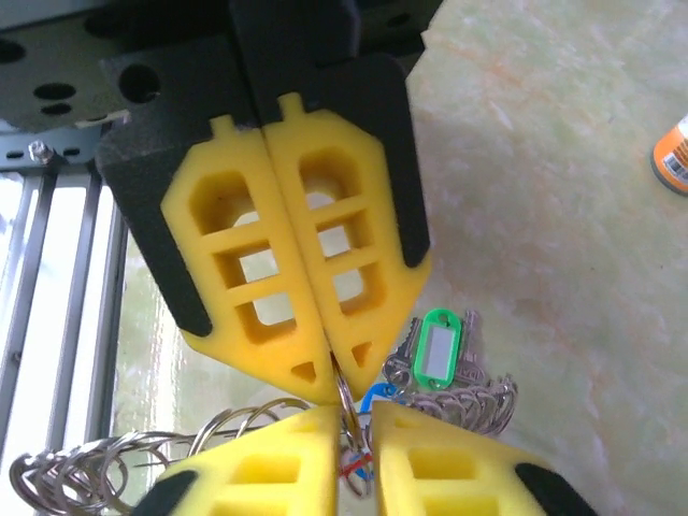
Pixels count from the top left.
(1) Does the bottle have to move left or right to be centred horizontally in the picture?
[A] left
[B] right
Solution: [A]
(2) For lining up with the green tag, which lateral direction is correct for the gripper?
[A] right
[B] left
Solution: [A]
